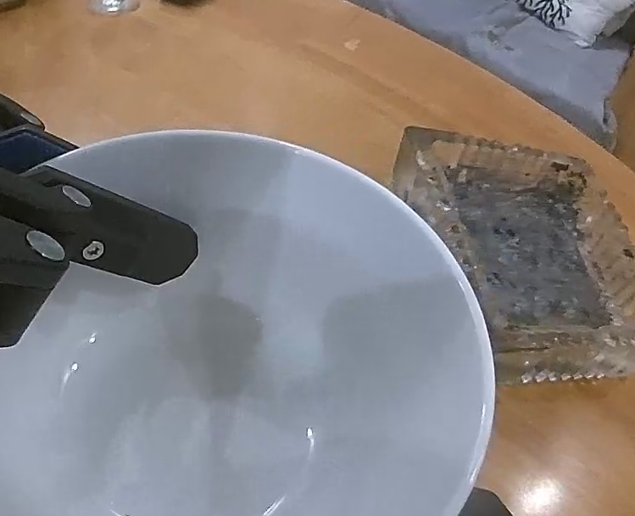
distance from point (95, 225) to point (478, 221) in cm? ~26.2 centimetres.
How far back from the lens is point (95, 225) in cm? ~9.9 centimetres.
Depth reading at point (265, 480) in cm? ~12.4 centimetres.
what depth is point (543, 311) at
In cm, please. ~28.4 centimetres.
